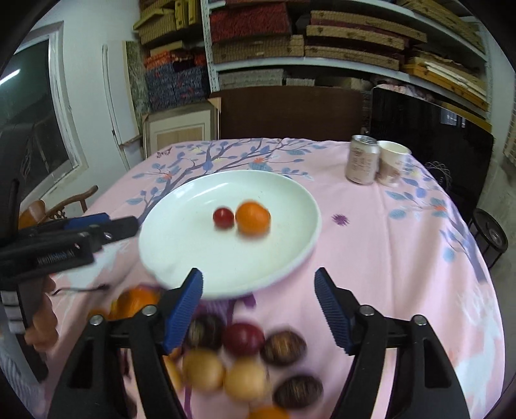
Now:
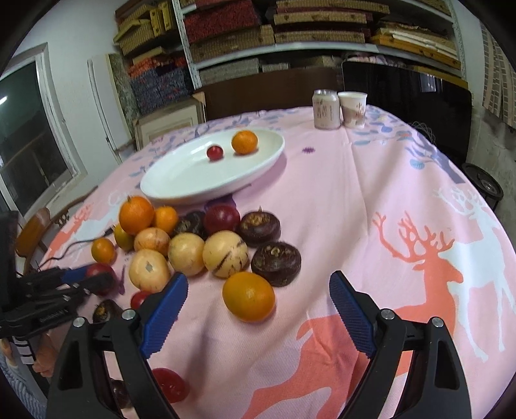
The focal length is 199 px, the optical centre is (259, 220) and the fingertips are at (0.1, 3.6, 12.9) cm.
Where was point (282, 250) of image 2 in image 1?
[307, 387]
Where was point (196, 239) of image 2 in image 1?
[216, 364]
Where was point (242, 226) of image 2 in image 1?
[265, 348]
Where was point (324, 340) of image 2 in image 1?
out of view
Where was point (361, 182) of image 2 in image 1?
[395, 282]
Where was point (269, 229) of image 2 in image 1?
[295, 355]
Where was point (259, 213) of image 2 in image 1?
[285, 334]
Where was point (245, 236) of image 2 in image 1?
[268, 359]
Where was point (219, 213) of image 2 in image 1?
[241, 334]
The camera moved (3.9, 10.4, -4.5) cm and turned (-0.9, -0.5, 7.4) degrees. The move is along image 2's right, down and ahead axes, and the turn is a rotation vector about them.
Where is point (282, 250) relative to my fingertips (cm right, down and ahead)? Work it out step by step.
Same point in image 1: (307, 387)
Lens distortion: too large to triangulate
Depth by eye ≈ 16.3 cm
Right of the camera = (x - centre x) * depth / focal length = (282 - 259) * 16.3 / 199 = 1.9 cm
Down from the camera = (y - centre y) * depth / focal length = (250 - 220) * 16.3 / 199 = 2.5 cm
Offset = (right, down, depth) - fingertips = (1.9, 2.5, 16.3) - (0.1, 3.6, 12.9) = (1.8, -1.1, 3.4) cm
Between the fingers? no
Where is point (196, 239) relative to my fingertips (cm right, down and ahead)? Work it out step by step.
Same point in image 1: (216, 364)
Lens distortion: too large to triangulate
Depth by eye ≈ 17.6 cm
Right of the camera ≈ -5.7 cm
Down from the camera ≈ 1.8 cm
Offset = (right, down, depth) - fingertips = (-5.7, 1.8, 17.6) - (0.1, 3.6, 12.9) = (-5.8, -1.8, 4.7) cm
Between the fingers? no
